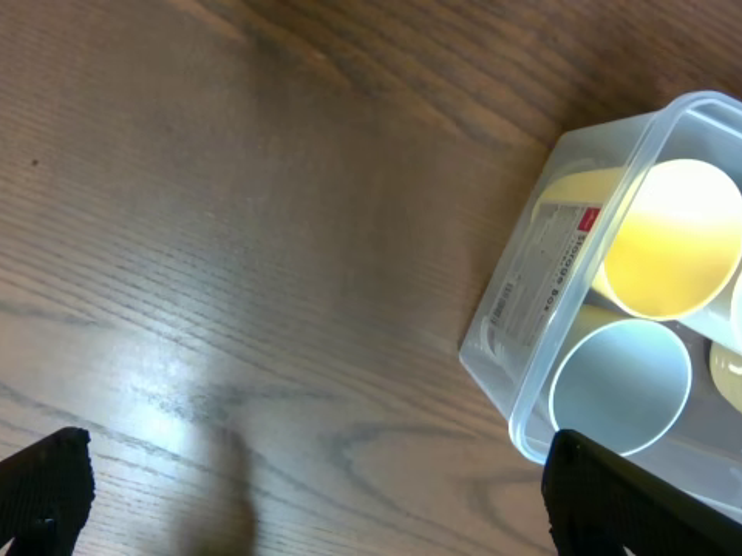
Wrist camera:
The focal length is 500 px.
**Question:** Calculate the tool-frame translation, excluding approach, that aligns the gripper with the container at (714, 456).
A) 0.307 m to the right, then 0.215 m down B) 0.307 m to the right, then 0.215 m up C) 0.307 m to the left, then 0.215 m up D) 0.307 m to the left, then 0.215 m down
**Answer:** A

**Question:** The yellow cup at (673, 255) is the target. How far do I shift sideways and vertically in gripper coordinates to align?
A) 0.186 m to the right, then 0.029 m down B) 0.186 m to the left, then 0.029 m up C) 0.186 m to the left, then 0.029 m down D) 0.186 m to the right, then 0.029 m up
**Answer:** A

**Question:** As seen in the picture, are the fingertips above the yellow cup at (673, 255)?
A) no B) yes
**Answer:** A

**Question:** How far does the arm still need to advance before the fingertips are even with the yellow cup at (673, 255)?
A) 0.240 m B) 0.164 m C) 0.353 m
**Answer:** B

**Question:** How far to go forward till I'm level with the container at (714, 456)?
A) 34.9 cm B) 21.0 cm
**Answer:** B

